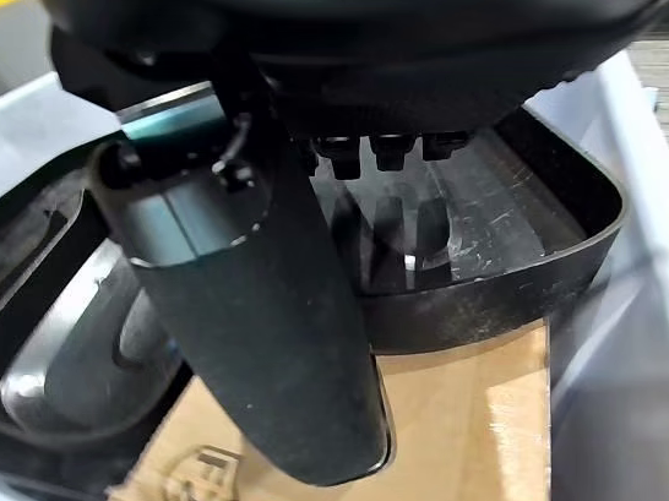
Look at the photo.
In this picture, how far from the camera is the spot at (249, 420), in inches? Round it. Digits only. 3
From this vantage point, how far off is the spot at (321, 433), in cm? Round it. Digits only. 8
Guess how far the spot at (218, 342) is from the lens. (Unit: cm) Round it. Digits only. 6
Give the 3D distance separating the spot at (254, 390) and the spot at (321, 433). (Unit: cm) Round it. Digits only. 2
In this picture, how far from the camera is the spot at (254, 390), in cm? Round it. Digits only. 7
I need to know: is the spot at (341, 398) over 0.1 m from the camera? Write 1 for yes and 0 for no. 0
